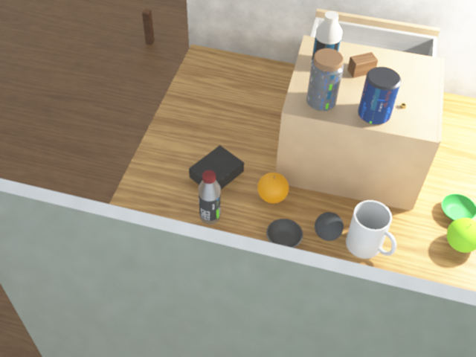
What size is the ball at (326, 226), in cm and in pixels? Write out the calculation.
True size ≈ 6.5 cm
Opposite edges: (314, 226), (343, 226)
Apparent size = 343 − 314 = 29 px
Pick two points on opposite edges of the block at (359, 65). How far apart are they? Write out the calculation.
True size ≈ 7.0 cm
Opposite edges: (348, 68), (377, 61)
Apparent size = √((377 − 348)² + (68 − 61)²) = 30 px
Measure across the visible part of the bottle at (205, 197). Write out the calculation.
True size ≈ 4.8 cm
Opposite edges: (198, 197), (219, 197)
Apparent size = 219 − 198 = 21 px
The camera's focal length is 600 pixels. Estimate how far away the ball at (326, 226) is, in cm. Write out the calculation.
Depth = focal length × true size / apparent size = 600 × 6.5 / 29 = 134.5 cm
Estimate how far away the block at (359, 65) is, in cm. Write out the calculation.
Depth = focal length × true size / apparent size = 600 × 7.0 / 30 = 140.0 cm
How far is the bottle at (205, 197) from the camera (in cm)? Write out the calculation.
Depth = focal length × true size / apparent size = 600 × 4.8 / 21 = 137.1 cm
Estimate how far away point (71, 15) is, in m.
3.375
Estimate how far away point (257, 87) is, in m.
1.762
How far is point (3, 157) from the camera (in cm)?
269.0
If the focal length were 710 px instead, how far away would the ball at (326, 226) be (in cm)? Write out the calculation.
Depth = focal length × true size / apparent size = 710 × 6.5 / 29 = 159.1 cm
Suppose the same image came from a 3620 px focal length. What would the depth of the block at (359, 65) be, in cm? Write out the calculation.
Depth = focal length × true size / apparent size = 3620 × 7.0 / 30 = 844.7 cm
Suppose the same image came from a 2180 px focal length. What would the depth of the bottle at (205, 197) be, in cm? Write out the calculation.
Depth = focal length × true size / apparent size = 2180 × 4.8 / 21 = 498.3 cm
